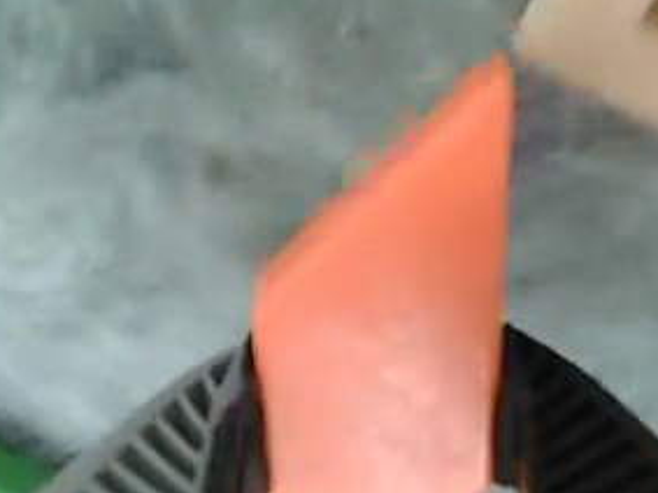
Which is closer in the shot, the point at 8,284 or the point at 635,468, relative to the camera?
the point at 635,468

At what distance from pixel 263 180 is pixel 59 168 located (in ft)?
0.076

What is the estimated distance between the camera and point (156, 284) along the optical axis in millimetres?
133

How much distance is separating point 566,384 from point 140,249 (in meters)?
0.053

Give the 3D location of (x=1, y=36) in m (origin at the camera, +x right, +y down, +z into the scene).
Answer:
(-0.035, -0.022, 0.114)

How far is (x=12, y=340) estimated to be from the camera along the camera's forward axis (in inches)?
5.39

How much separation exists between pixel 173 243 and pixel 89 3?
0.101ft

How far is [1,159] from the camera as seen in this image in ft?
0.401

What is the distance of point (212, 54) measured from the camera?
116 mm

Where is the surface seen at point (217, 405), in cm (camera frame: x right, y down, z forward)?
(-1.1, 1.6, 11.0)

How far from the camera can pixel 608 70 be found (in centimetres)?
11.0

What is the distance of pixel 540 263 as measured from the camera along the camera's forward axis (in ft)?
0.430

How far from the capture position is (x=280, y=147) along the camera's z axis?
4.81 inches

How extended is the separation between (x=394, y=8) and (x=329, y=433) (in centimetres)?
4.8

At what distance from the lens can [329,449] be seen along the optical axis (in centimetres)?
12.0

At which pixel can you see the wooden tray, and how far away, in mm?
[603,47], 108 mm

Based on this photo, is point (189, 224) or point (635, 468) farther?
point (189, 224)

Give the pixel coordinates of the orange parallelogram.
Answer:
(398, 222)
